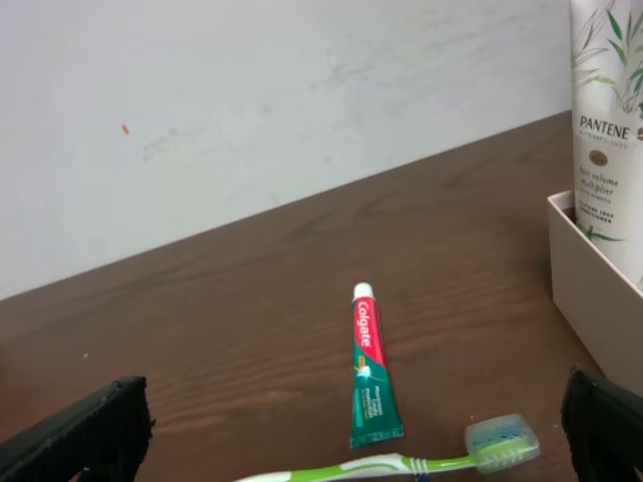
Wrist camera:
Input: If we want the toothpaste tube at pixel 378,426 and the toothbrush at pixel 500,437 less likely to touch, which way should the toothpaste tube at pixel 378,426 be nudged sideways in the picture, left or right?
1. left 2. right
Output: 1
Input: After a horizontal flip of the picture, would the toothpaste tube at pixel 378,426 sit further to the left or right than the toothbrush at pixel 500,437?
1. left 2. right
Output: 2
